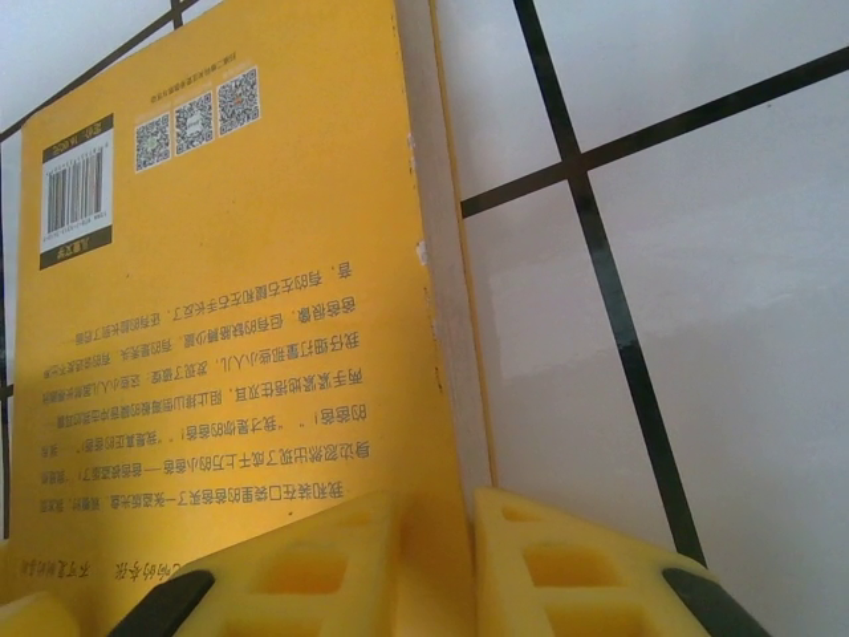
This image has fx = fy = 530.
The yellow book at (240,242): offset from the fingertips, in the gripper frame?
0.044 m to the left / 0.036 m up / 0.047 m forward.
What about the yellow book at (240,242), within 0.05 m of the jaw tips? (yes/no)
No.
